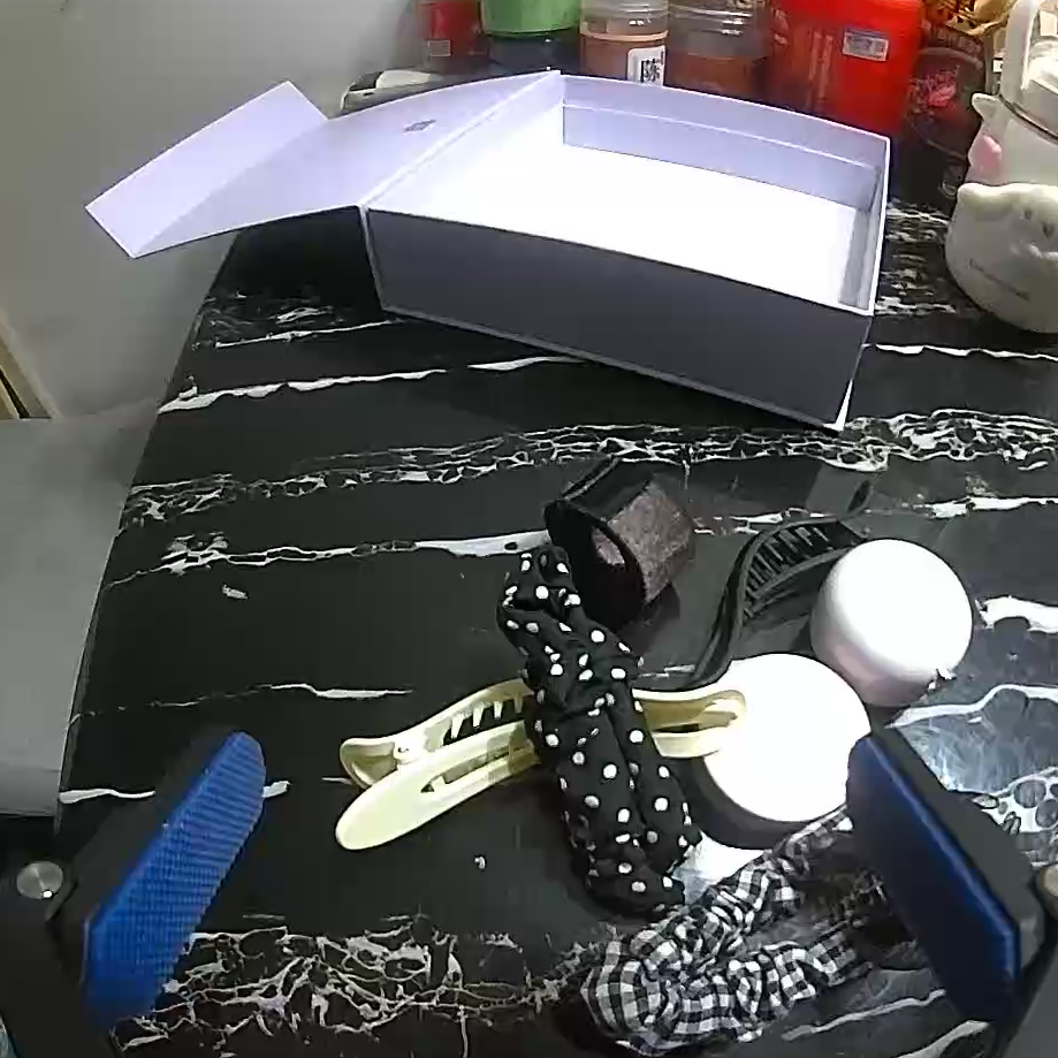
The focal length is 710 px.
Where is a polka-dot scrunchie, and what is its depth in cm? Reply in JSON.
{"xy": [633, 828], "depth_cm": 15.7}
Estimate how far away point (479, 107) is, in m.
0.371
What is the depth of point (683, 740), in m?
0.179
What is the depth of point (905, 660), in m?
0.181
